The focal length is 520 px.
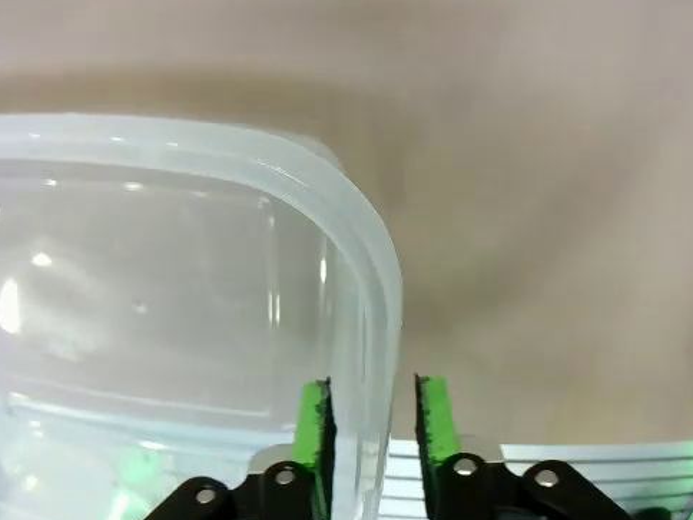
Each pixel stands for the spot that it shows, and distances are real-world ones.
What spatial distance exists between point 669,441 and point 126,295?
0.283 metres

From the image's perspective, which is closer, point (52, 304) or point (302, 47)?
point (302, 47)

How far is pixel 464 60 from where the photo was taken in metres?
0.166

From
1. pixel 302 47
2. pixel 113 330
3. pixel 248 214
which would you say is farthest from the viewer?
pixel 113 330

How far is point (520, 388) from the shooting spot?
22.0cm

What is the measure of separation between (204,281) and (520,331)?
0.439ft

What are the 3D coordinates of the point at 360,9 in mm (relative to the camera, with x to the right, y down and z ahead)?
(4, -85, 162)

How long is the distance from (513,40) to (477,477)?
139 mm

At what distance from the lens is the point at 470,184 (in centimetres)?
18.5

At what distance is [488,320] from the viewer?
0.208 m

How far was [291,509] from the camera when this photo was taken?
0.304 feet

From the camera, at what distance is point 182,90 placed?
18.0cm

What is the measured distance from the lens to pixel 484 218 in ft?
0.622

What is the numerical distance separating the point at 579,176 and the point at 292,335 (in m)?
0.132

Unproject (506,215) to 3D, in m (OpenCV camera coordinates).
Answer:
(0.060, -0.017, 0.188)

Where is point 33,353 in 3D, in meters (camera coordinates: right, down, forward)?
(-0.165, 0.046, 0.236)

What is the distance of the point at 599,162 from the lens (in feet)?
0.574

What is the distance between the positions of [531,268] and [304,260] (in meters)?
0.089

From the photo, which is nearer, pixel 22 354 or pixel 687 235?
pixel 687 235

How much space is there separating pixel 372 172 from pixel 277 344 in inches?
3.36

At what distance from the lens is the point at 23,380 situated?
0.246 meters

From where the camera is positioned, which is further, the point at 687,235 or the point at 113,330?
the point at 113,330

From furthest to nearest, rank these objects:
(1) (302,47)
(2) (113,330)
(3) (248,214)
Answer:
(2) (113,330) → (3) (248,214) → (1) (302,47)
